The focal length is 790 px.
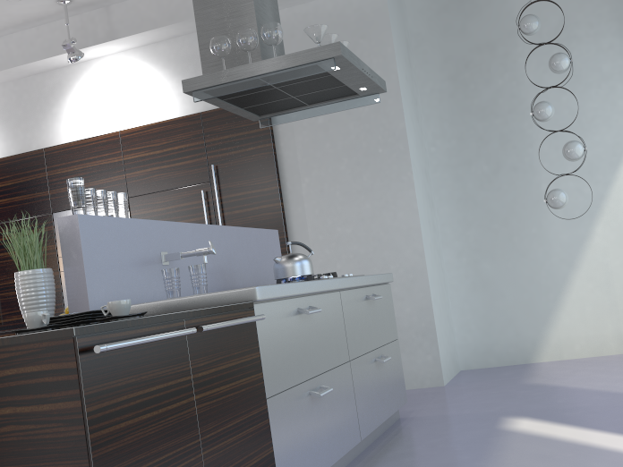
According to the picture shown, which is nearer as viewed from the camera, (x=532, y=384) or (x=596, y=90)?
(x=532, y=384)

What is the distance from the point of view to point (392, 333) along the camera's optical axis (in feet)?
16.0

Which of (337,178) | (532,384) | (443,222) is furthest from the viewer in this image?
(443,222)

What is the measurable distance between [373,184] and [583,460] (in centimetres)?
335

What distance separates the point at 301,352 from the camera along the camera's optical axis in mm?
3319

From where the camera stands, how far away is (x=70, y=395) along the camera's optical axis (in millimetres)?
1906

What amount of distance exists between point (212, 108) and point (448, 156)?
2.08 m

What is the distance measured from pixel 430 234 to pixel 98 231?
3698 mm

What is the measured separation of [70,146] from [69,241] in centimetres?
422

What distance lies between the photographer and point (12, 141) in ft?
24.4

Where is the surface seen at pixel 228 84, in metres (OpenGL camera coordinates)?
(-0.44, 0.80, -4.27)

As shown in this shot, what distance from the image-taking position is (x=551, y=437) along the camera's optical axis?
12.5 feet

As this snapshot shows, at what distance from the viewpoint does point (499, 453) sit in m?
3.64

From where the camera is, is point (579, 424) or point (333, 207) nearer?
point (579, 424)

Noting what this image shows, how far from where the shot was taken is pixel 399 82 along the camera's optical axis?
6270 mm

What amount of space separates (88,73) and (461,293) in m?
3.86

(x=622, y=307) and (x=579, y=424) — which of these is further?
(x=622, y=307)

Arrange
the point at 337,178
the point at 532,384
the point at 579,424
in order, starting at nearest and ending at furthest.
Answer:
1. the point at 579,424
2. the point at 532,384
3. the point at 337,178

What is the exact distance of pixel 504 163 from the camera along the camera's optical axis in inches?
269

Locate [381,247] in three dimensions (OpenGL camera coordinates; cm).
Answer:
(56, -11, -627)

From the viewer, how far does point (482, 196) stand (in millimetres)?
6875

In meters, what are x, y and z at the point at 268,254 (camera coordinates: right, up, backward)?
(-0.27, -0.13, -5.05)

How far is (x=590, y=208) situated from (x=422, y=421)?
2.84 m
